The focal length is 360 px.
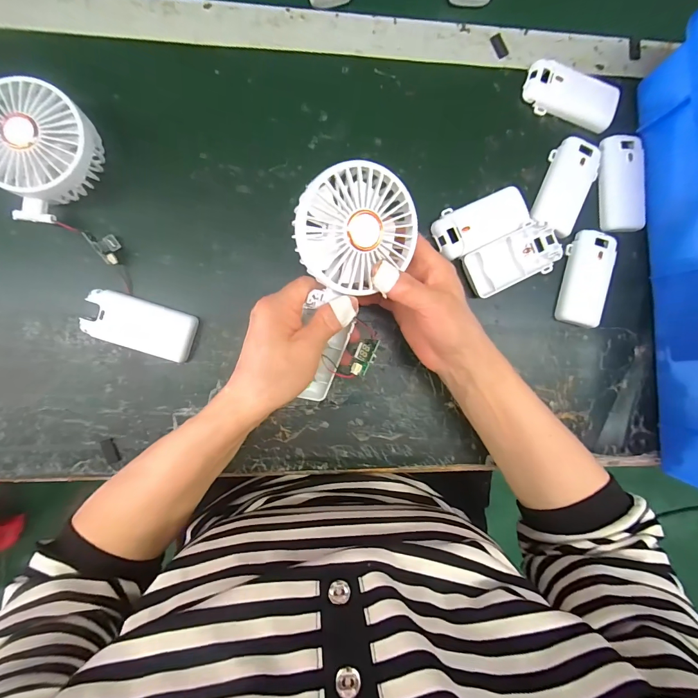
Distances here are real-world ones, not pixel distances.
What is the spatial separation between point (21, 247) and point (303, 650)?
38.6cm

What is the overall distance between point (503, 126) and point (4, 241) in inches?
18.79

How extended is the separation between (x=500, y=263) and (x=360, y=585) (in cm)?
29.4

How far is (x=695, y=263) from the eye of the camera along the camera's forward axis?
0.316 m

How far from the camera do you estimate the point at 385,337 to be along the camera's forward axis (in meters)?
0.346

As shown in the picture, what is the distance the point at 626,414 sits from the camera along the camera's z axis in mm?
368

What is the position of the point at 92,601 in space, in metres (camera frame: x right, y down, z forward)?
(-0.168, 0.166, 0.236)

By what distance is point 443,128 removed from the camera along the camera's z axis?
0.352 m

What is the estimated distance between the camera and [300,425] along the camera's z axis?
33.9cm

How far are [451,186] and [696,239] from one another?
0.710ft

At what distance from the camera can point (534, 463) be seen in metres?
0.283

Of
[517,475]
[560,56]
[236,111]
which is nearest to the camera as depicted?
[517,475]

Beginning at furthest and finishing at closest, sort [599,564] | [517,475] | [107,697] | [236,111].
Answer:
[236,111] → [517,475] → [599,564] → [107,697]

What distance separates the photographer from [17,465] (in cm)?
32.0

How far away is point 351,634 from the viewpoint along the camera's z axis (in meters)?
0.184

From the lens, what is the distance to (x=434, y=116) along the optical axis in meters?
0.350

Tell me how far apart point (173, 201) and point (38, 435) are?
0.794ft

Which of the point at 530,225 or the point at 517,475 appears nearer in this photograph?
the point at 517,475

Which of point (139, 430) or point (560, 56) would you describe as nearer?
point (139, 430)

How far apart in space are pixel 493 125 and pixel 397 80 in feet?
0.339

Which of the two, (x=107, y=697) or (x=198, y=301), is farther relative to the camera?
(x=198, y=301)

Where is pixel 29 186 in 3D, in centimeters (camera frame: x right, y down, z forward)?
(-25.1, -12.8, 28.3)

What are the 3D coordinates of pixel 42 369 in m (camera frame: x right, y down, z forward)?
(-0.274, 0.019, 0.322)
